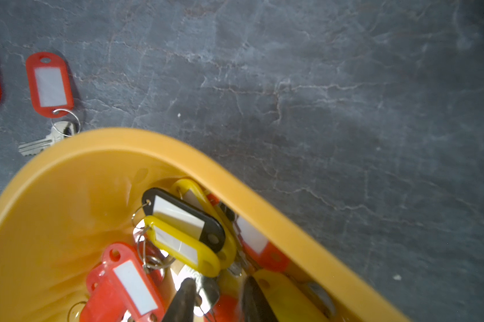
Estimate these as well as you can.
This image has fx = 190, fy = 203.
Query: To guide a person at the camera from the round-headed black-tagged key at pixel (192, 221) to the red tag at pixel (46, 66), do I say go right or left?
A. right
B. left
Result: B.
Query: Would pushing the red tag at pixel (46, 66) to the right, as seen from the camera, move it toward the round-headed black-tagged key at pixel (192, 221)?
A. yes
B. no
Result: A.
